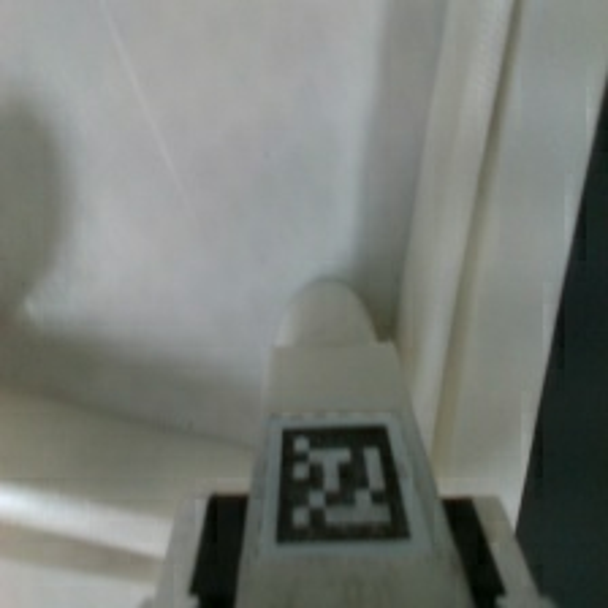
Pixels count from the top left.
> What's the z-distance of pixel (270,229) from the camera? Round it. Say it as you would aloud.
thirteen centimetres
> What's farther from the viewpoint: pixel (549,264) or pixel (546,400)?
pixel (546,400)
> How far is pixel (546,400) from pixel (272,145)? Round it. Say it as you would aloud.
ten centimetres
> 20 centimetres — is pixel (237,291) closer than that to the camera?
yes
